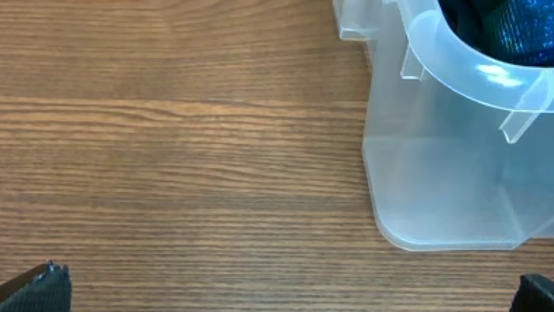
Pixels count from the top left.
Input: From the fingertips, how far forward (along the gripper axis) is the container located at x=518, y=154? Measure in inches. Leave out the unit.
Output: 3
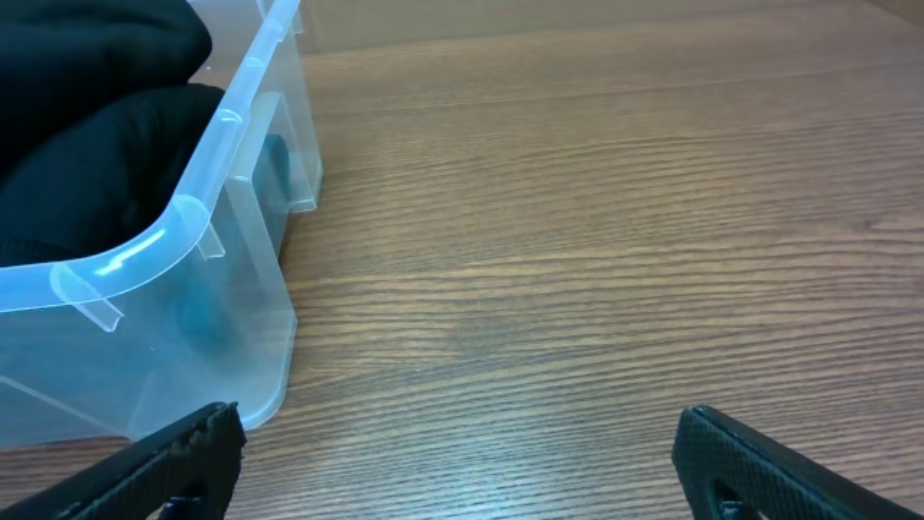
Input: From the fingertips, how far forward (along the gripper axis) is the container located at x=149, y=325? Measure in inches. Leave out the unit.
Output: 3
